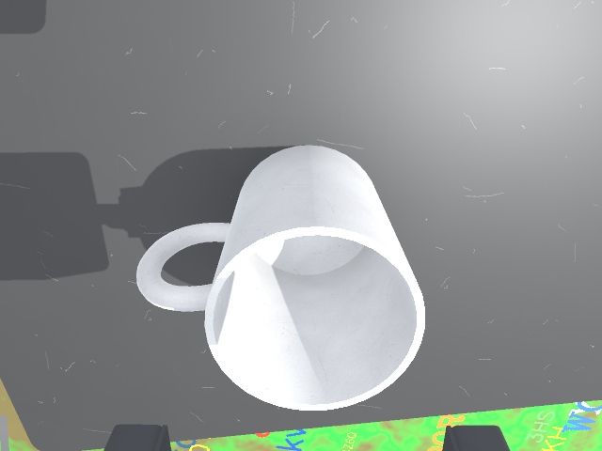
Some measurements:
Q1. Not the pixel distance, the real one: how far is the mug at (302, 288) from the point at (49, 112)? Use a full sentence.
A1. Going straight from the mug at (302, 288) to the point at (49, 112) covers 161 mm.

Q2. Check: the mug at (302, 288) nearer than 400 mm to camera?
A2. Yep.

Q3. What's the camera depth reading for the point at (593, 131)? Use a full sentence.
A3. The point at (593, 131) appears at a camera distance of 255 mm.

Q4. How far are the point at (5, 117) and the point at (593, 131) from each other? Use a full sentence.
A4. The distance of the point at (5, 117) from the point at (593, 131) is about 305 mm.

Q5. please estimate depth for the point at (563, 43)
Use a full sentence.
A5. Relative to the camera, the point at (563, 43) sits at a depth of 237 mm.

